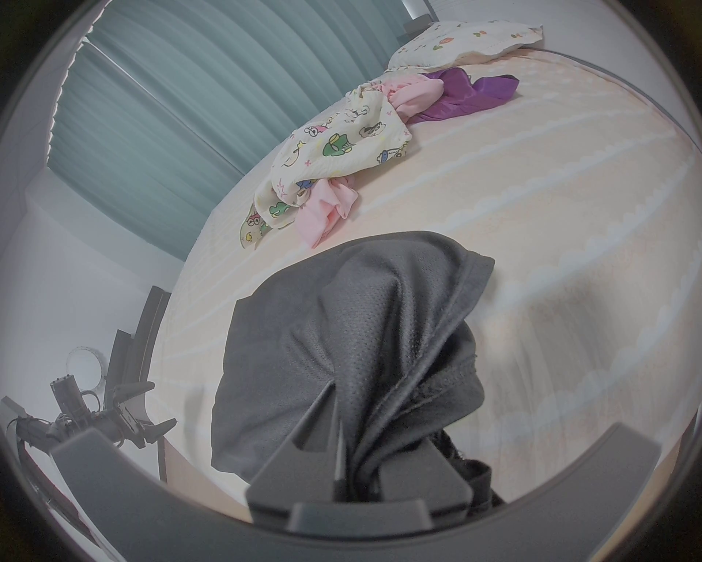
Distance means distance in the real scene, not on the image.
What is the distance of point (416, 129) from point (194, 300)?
0.693 metres

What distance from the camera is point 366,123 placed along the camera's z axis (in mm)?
217

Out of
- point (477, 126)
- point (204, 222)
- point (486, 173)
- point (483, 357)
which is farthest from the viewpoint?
point (204, 222)

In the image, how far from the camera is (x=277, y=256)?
28.1cm

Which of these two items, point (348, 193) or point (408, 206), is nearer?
point (408, 206)

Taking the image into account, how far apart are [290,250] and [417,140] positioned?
0.250 meters

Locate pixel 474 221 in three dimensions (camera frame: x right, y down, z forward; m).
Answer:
(0.105, -0.051, 0.138)

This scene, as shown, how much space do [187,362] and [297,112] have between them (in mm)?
1560

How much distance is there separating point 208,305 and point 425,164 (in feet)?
1.636

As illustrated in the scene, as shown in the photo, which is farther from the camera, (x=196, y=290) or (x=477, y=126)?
(x=196, y=290)

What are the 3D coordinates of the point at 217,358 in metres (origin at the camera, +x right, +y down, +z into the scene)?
(-0.221, 0.128, 0.262)

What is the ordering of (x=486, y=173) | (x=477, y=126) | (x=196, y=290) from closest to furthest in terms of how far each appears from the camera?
(x=486, y=173) → (x=477, y=126) → (x=196, y=290)

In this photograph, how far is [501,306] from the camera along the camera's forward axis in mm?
104

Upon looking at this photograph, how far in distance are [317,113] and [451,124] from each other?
135.8cm

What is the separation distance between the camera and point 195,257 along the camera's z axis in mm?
761

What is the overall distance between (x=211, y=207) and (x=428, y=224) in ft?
6.837

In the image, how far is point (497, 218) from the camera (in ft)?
0.417

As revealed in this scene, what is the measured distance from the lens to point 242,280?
12.57 inches

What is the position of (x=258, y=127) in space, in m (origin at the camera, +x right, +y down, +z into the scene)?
(-0.677, -1.136, 1.072)

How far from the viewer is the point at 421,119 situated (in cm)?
24.8

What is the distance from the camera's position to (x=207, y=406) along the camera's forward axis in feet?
0.739

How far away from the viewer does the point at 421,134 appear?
23.5 centimetres

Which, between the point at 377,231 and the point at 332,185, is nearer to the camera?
the point at 377,231
